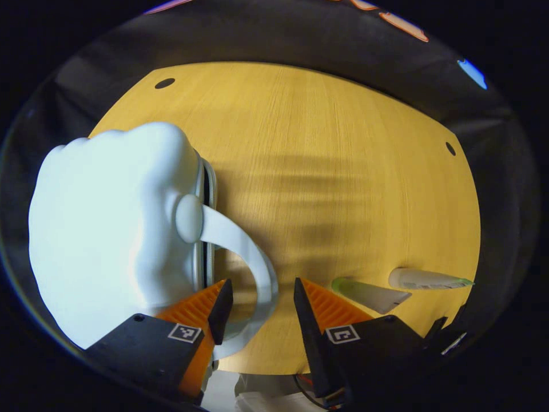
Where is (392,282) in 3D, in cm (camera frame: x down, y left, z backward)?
(12.8, -18.0, -21.1)

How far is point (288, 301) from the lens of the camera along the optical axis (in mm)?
197

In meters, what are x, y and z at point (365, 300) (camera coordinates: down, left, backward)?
(0.102, -0.090, -0.140)

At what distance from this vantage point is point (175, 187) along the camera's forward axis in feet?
0.323

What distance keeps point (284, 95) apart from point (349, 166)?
17.9 centimetres

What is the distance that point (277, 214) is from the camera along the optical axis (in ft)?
0.725

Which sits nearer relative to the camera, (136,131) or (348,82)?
(136,131)

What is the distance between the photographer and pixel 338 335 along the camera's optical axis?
60 millimetres

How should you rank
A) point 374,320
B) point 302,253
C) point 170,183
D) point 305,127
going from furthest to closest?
point 305,127 → point 302,253 → point 170,183 → point 374,320

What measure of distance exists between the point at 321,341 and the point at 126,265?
11.2 cm

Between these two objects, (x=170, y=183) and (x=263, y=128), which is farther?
(x=263, y=128)

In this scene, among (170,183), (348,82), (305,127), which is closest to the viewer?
(170,183)

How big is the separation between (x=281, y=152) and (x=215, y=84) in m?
0.212

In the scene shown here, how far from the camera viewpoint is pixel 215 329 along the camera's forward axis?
0.076 metres

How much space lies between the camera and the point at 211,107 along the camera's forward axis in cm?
24.4

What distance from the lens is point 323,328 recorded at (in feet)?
0.240

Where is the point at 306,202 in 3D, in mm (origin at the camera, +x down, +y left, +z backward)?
(-5, -41, -230)

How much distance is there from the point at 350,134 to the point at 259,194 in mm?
192

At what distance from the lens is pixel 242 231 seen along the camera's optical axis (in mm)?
122

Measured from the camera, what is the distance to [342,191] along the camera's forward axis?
23.9 cm

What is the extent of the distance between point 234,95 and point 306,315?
34.2cm

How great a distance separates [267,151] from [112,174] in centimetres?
19.2

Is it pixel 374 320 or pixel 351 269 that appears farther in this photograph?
pixel 351 269
